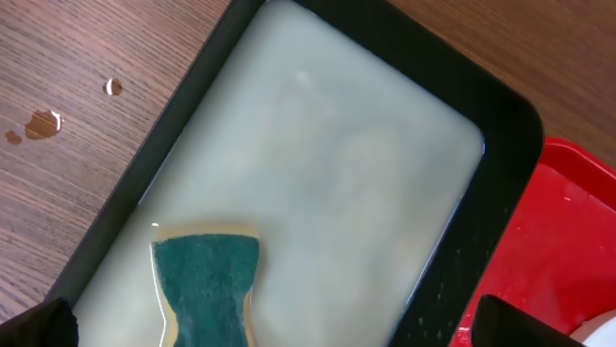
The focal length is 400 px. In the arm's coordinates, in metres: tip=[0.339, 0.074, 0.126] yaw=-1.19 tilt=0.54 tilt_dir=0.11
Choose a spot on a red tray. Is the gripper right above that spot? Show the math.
Red tray: at (577, 264)
Where the gripper would land: (235, 251)
Error right in the image ≈ 0.231 m
Error up in the image ≈ -0.012 m
Image right, in the arm's axes = (cos(yaw), sin(yaw)) = (cos(-1.19), sin(-1.19)) = (0.372, -0.928)
Image up, in the arm's axes = (-sin(yaw), cos(yaw)) = (0.928, 0.372)
Move = error right * image right + error up * image up = 0.231 * (0.372, -0.928) + (-0.012) * (0.928, 0.372) = (0.075, -0.219) m
Goal = tip + move = (0.339, 0.074) + (0.075, -0.219) = (0.414, -0.145) m
Distance to move = sqrt(0.075^2 + (-0.219)^2) = 0.231 m
Lined up (within 0.02 m)? 0.231 >= 0.02, so no
